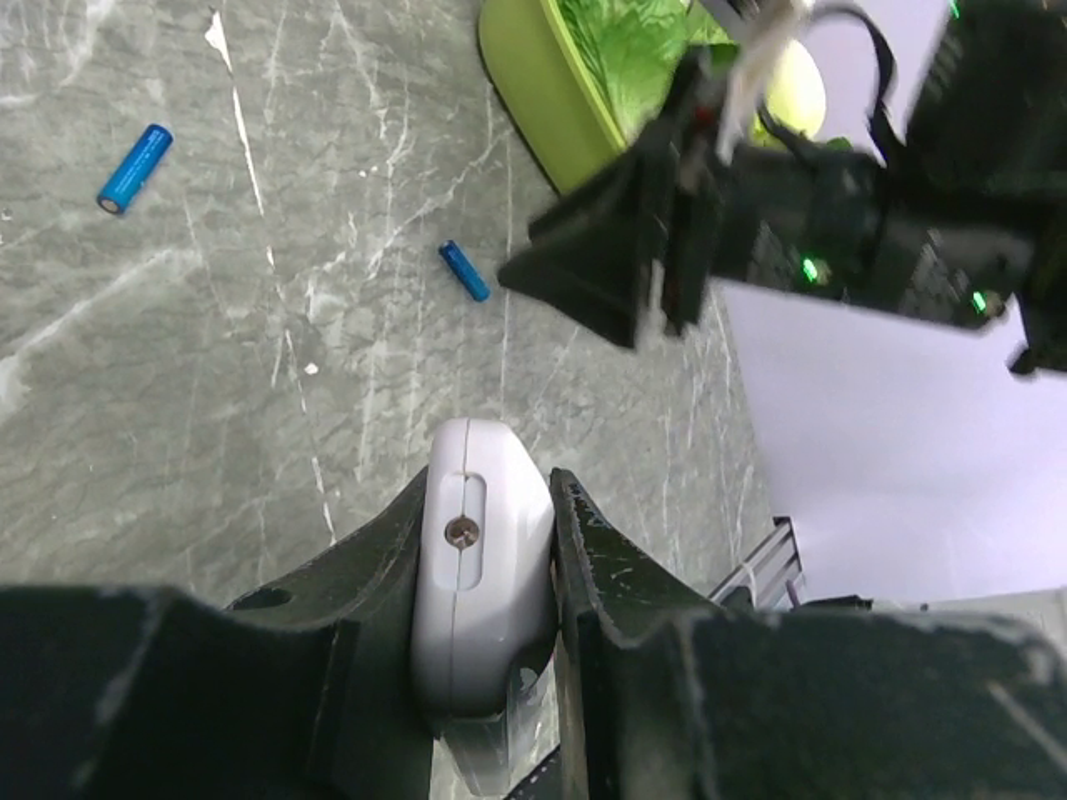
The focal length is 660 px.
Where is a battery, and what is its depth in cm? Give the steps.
Position in the image: (124, 184)
Edge pixels: (106, 211), (163, 128)
Apparent size = √((163 - 106)² + (211 - 128)²) = 101 px
True size ≈ 4.2 cm
Distance = focal length × true size / apparent size = 660 × 4.2 / 101 = 27.4 cm
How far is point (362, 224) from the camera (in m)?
0.357
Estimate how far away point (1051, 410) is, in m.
0.648
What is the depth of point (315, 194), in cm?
33.6
